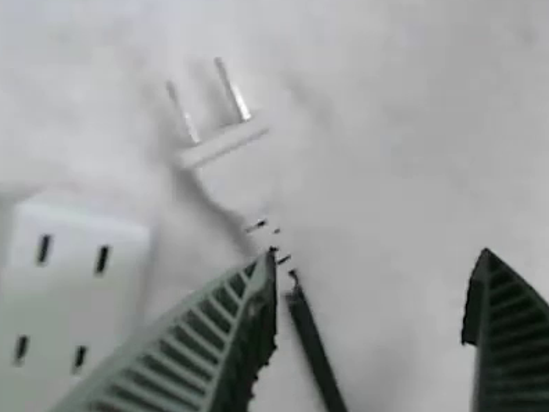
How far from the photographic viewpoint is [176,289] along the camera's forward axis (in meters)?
0.163

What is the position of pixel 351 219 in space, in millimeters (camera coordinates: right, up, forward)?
(20, -4, 164)

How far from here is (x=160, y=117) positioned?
0.159 metres

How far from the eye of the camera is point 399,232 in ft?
0.543

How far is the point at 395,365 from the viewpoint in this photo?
0.169 meters

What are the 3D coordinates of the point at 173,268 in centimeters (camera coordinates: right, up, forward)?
(-2.5, -1.6, 16.3)

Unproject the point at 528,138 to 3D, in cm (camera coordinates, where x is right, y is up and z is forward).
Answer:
(6.9, 1.8, 16.5)

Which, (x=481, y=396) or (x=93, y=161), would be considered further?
(x=93, y=161)

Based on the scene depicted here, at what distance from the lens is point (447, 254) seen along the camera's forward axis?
16.7 centimetres

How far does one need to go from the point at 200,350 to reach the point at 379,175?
78mm

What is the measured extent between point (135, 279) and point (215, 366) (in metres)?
0.063

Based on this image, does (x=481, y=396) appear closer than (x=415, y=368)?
Yes

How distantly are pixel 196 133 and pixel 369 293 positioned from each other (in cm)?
6.2

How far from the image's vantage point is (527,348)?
0.098 m

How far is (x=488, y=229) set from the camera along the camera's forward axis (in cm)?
16.7

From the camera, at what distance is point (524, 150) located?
0.543 feet

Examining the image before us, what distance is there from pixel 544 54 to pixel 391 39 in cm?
4.2

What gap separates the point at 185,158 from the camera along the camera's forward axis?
0.525ft

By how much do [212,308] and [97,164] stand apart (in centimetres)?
6.4

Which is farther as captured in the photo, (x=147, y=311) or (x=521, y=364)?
(x=147, y=311)
